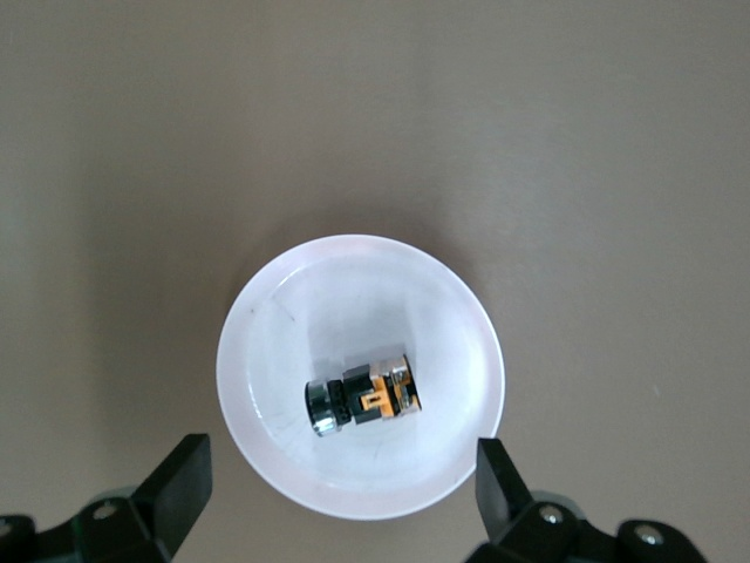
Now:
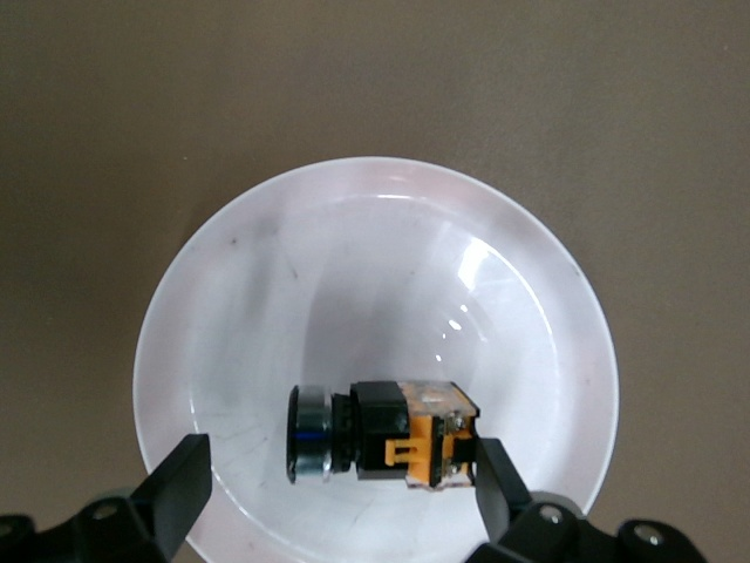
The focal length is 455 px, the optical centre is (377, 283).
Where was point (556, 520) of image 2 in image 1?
on the gripper
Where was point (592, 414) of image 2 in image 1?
[490, 348]
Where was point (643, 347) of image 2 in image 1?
[516, 297]
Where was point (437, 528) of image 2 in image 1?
[426, 446]
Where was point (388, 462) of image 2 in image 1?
[366, 409]
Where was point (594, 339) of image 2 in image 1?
[474, 303]
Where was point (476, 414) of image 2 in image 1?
[409, 368]
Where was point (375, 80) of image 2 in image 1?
[302, 191]
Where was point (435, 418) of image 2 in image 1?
[384, 377]
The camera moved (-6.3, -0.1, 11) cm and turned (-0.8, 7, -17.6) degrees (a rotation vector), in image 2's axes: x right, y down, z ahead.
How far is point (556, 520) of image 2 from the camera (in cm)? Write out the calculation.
Match in image 1: it moves with the camera, so can't triangulate
Estimated depth ≈ 10.2 cm
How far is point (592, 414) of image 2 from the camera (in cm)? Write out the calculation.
Match in image 1: (490, 348)
Lens distortion: small
With the camera's turn undone = (490, 348) rotated by (0.8, -7, 17.6) degrees = (410, 362)
Shift in x = 410 - 592 = -182 px
Pixels from centre = 410 - 377 = 33 px
Depth = (focal length × move right - pixels from centre × move ahead) / shift = (455 × (-6.3) - 33 × 11) / (-182) = (-2866.5 - 363) / (-182) = -3229.5 / (-182) = 17.7 cm
